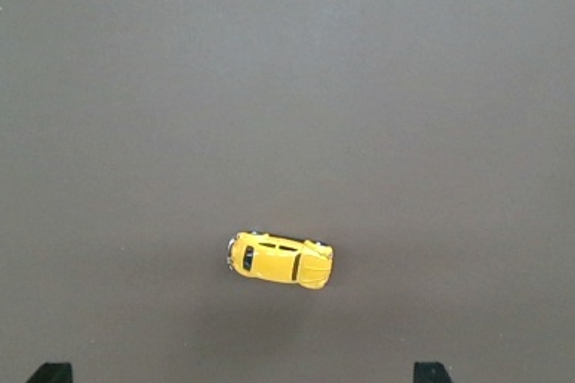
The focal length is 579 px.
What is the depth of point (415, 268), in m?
0.620
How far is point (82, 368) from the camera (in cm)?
64.0
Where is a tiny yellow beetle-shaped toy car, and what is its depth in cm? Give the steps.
Pixel: (280, 260)
Edge pixels: (228, 250), (333, 268)
Apparent size = √((333 − 228)² + (268 − 250)²) = 107 px
True size ≈ 11.0 cm
Depth = focal length × true size ÷ apparent size = 579 × 11.0 ÷ 107 = 59.5 cm
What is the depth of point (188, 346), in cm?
63.5
